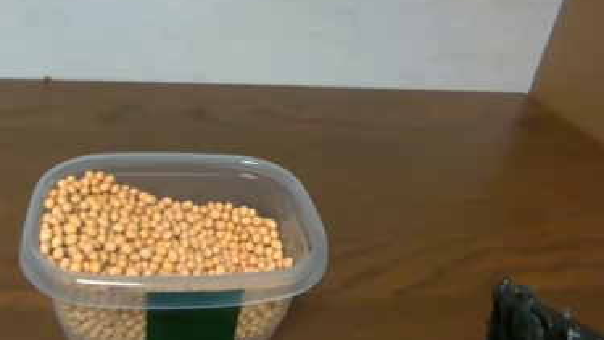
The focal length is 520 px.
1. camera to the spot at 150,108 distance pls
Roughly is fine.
Looks like 0.53 meters.
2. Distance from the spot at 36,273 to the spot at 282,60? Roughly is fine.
approx 0.45 meters
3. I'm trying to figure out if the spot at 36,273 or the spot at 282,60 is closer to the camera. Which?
The spot at 36,273 sits closer.
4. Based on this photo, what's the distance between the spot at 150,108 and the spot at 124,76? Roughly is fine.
I'd say 0.07 meters.
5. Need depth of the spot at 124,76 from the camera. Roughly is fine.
Maybe 0.58 meters.
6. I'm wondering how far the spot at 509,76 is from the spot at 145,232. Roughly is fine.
Somewhere around 0.61 meters.
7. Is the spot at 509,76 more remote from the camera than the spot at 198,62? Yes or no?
Yes.
